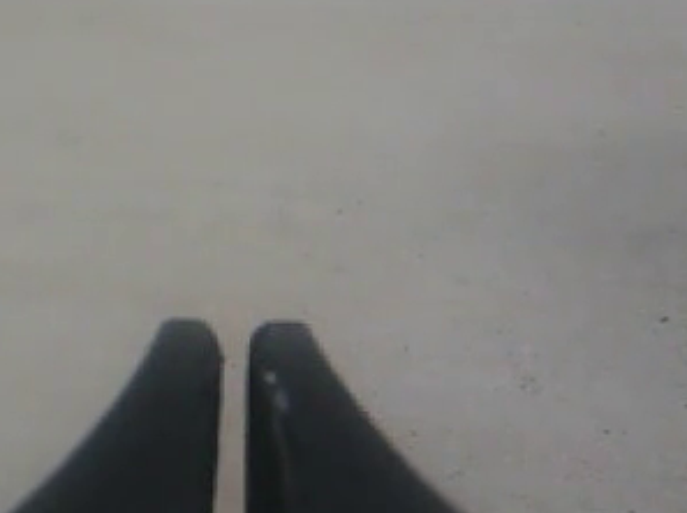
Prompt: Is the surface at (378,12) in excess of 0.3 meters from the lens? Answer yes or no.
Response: yes

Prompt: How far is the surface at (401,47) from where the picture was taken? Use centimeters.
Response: approximately 60 centimeters

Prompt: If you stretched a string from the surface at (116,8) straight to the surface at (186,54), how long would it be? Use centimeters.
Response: approximately 7 centimeters

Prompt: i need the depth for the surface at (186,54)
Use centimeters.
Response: approximately 58 centimeters

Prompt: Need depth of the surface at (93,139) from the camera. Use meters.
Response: approximately 0.51 meters

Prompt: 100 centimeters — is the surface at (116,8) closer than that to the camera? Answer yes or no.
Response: yes

